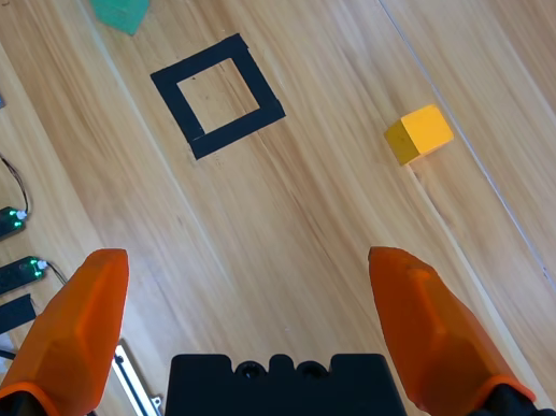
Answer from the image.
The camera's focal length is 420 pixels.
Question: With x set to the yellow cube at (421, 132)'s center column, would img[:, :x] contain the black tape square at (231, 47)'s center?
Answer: Yes

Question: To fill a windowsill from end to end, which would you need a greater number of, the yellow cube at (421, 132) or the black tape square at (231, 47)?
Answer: The yellow cube

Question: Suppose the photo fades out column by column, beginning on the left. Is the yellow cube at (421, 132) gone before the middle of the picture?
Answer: No

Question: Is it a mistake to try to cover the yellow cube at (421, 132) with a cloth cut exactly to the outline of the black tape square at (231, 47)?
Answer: No

